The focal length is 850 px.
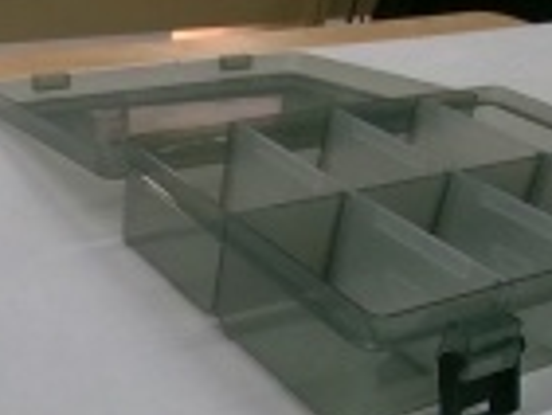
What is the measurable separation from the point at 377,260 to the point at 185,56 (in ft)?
1.22

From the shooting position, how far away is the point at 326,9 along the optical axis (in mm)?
2030

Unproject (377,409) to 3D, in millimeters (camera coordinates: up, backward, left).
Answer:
(-56, -245, -28)

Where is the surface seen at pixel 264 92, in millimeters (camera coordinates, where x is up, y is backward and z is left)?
(64, -501, 9)

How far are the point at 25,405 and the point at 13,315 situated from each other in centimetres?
4.6

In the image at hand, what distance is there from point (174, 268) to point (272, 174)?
5.3 centimetres

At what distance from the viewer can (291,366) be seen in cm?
25.6

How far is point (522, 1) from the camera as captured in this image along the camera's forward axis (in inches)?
59.79

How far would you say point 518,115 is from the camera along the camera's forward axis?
0.41 m

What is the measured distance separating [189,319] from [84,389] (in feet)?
0.17

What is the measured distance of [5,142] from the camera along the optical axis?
39.2cm

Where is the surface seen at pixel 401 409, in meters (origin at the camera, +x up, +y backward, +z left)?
(-0.057, -0.250, -0.034)

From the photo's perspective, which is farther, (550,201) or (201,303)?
(550,201)

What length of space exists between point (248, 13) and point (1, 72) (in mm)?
1462

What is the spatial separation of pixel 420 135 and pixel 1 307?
8.03 inches

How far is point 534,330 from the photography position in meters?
0.28

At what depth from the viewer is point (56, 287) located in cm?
28.9

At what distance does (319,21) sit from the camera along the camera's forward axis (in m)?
2.04

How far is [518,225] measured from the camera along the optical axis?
0.31 m
